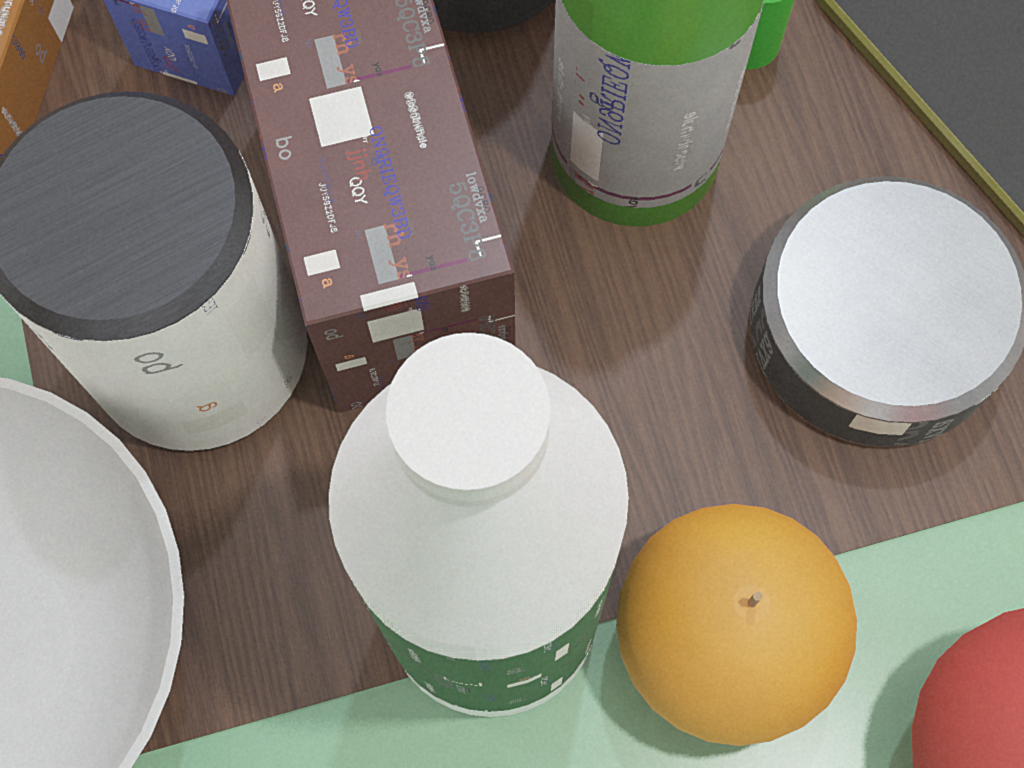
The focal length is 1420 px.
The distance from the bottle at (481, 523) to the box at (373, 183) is 16.3 cm.
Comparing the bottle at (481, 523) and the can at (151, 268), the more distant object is the can.
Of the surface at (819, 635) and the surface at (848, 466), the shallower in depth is the surface at (819, 635).
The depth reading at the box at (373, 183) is 41.2 cm.
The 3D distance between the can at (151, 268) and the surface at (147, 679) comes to 12.7 cm.
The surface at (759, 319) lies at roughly 46.1 cm from the camera.
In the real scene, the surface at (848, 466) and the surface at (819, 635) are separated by 9.2 cm, point to point.
